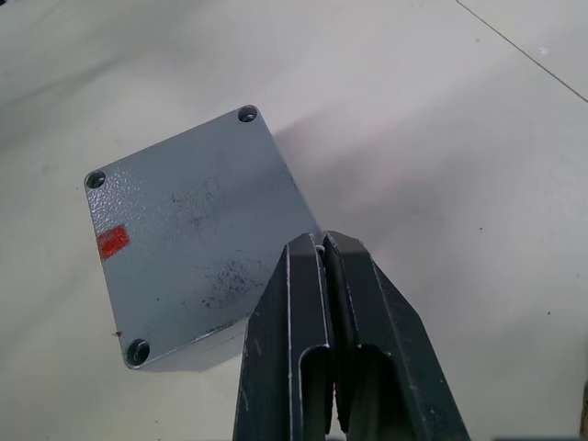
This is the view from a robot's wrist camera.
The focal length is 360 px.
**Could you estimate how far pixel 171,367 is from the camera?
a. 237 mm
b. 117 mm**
b. 117 mm

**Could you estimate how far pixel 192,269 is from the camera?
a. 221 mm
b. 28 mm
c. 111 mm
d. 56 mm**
c. 111 mm

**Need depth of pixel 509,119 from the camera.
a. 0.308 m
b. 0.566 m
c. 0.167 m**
c. 0.167 m

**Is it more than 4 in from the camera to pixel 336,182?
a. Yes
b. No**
a. Yes

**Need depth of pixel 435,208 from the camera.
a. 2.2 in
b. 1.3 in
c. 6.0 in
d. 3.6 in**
c. 6.0 in

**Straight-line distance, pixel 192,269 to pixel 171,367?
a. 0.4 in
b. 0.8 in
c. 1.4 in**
c. 1.4 in

